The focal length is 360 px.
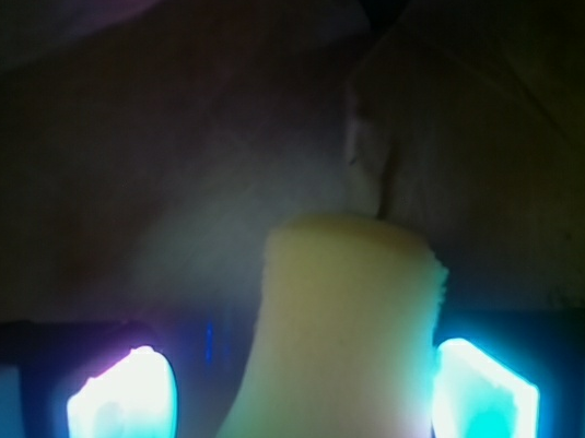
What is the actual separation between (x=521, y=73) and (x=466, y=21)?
1.8 centimetres

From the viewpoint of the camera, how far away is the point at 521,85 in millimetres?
85

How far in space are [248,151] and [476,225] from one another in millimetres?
58

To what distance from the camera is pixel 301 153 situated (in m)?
0.091

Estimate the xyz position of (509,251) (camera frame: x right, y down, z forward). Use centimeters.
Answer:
(5.0, 0.8, 8.2)

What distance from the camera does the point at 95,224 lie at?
0.093 metres

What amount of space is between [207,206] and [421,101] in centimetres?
5.9

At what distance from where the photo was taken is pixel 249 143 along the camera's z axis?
0.301 feet

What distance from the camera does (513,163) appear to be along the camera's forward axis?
0.083 m

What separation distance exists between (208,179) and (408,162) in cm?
5.0

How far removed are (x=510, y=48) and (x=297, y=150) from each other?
5.7 centimetres

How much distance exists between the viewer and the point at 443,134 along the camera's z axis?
8.6 cm

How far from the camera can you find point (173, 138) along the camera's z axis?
0.303 ft

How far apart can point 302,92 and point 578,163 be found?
0.069m

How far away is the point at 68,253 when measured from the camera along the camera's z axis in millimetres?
93

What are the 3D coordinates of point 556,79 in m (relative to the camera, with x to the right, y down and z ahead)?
(0.063, -0.033, 0.082)

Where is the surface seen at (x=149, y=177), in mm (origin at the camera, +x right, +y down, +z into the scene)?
(-37, -11, 93)

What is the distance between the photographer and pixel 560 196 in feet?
0.268
